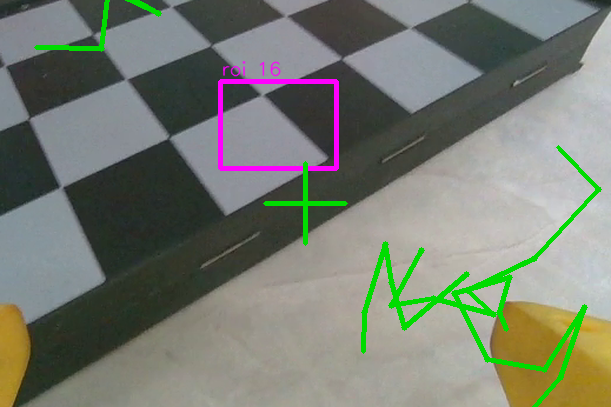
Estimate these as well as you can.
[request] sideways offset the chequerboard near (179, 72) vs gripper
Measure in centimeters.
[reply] Roughly 3.1 centimeters to the left for the chequerboard near (179, 72).
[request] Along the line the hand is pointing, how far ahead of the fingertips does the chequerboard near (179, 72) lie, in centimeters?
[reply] It's 11.8 centimeters.
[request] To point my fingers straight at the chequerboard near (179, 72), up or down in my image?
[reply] Should be up.
